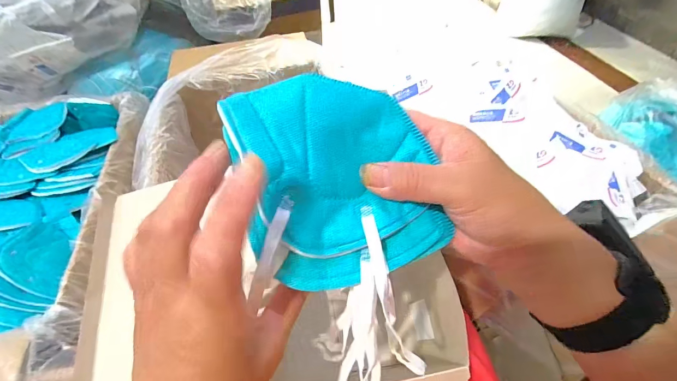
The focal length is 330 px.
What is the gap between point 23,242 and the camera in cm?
54.0

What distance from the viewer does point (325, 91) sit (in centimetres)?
19.1

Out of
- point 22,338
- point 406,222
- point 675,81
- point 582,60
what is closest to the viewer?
point 406,222

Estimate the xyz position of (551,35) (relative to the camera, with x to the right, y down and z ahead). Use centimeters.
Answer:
(150.4, -109.6, 230.7)

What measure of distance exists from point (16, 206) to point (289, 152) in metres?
0.72

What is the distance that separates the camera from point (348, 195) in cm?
19.5

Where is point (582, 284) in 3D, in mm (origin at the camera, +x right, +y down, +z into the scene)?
(152, 58, 204)

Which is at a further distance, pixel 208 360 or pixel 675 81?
pixel 675 81

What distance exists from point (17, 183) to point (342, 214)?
0.77 meters

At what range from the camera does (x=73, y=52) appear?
3.163 ft

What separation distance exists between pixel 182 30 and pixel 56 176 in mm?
804

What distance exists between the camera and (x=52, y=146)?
715 mm

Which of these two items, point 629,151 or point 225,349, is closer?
point 225,349

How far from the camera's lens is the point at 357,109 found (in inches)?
7.84

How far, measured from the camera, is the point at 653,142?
1514mm

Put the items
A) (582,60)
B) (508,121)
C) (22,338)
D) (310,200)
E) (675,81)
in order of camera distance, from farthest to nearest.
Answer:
(582,60) → (675,81) → (508,121) → (22,338) → (310,200)

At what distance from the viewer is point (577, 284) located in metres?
0.21

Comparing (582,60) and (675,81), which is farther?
(582,60)

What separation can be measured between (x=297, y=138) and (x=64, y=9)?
110.5 cm

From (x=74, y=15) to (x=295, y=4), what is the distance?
0.68m

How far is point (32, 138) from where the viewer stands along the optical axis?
741 millimetres

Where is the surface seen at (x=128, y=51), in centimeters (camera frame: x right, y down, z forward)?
(-66.7, -44.0, 103.7)

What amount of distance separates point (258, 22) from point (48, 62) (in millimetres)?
622
